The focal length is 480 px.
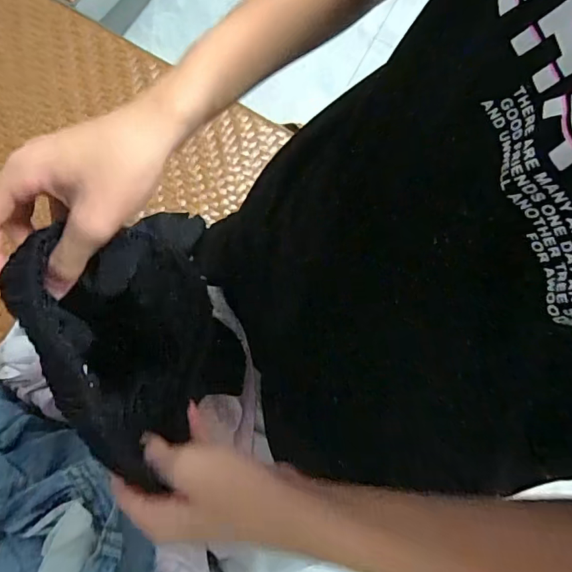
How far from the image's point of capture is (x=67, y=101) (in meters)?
0.859

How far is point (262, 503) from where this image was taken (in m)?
0.297

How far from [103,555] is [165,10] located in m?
1.416

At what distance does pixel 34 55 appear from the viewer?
84.5 centimetres

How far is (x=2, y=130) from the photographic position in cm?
82.0

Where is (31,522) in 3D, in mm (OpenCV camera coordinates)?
(-296, 265, 562)

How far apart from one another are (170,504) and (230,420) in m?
0.371

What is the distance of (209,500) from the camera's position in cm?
29.2

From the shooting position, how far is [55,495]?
0.575 metres

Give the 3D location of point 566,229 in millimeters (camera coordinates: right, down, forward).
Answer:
(117, -28, 234)

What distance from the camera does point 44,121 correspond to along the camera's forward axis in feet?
2.775

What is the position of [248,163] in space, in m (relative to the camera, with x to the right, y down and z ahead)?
(-0.081, -0.247, 0.929)

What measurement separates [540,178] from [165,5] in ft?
4.873

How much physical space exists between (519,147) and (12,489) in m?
0.613

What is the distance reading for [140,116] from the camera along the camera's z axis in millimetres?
236

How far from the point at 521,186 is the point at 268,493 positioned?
0.209 metres

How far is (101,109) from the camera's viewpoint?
882 mm
